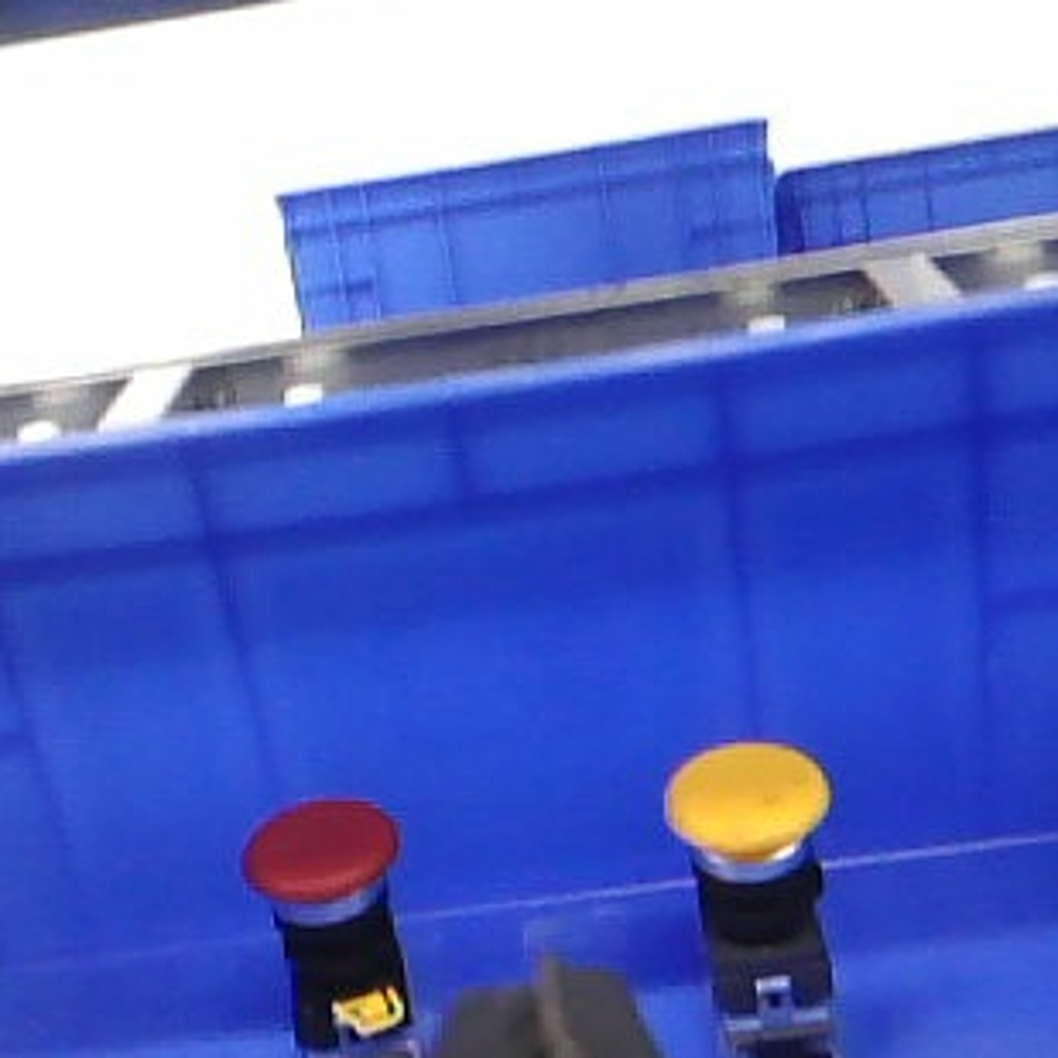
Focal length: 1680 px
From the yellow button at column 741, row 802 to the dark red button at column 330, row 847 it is 101 mm.
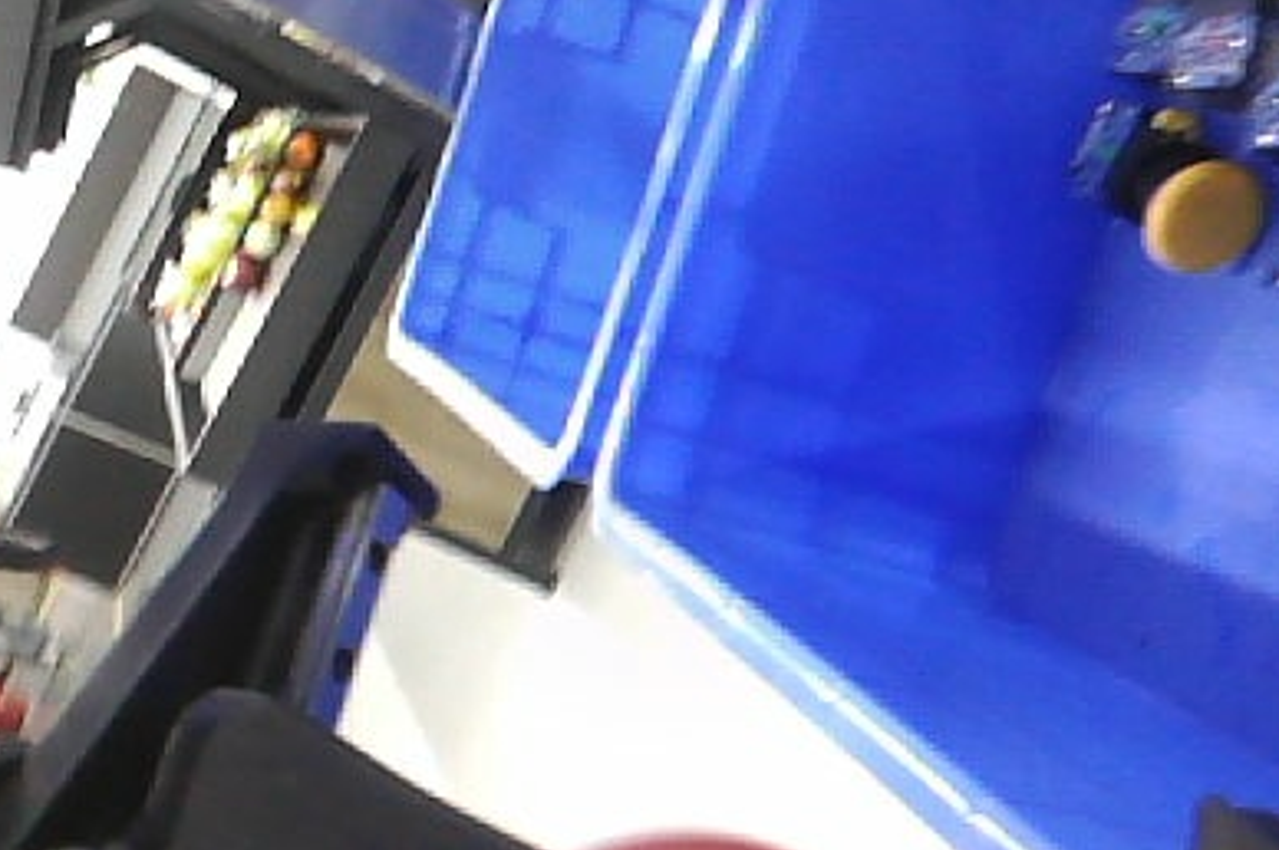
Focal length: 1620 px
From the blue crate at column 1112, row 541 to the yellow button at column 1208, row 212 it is 114 mm.
